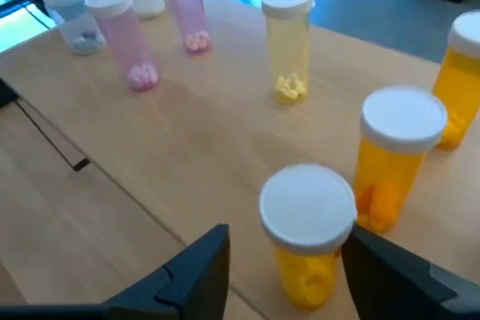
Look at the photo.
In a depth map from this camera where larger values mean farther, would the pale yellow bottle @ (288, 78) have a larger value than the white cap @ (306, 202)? yes
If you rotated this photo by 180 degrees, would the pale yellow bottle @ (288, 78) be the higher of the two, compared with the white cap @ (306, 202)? no
